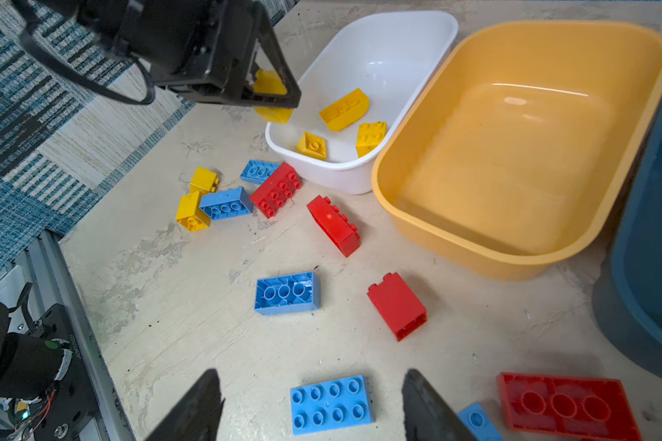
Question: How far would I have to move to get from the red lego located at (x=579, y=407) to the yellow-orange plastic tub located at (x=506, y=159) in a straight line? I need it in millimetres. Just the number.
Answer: 209

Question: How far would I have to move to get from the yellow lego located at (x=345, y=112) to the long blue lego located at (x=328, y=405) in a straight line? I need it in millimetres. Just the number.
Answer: 324

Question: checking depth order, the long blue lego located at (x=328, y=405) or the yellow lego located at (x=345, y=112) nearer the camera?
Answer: long blue lego

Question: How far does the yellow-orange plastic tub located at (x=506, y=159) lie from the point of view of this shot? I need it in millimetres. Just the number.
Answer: 294

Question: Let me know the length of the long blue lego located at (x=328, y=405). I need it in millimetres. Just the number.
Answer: 65

